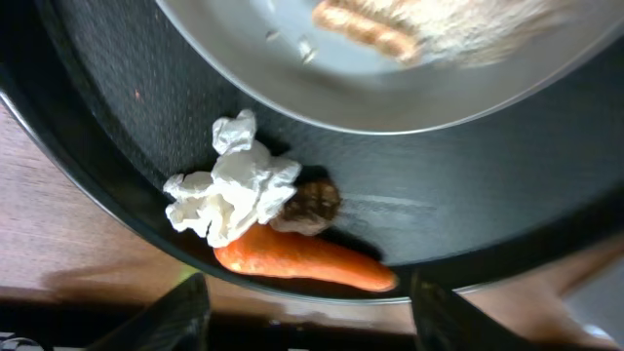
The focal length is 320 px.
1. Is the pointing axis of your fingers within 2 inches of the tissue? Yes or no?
Yes.
